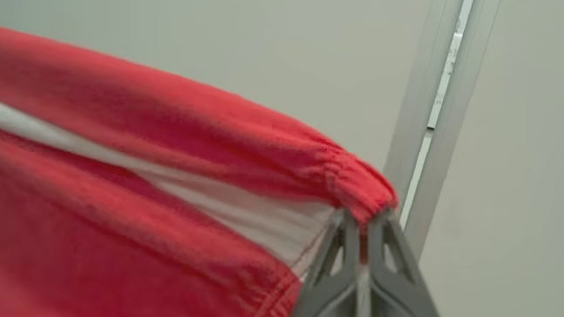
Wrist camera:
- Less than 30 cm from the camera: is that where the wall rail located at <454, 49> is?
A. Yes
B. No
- B
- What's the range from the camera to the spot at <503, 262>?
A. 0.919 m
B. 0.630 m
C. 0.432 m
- C
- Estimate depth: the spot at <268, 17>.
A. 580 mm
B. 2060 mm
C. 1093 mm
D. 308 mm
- A
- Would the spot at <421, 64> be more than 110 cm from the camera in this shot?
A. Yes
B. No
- B
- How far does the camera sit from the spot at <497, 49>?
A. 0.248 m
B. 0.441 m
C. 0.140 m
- B
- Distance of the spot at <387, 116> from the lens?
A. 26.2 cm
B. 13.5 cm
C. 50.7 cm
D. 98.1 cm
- C
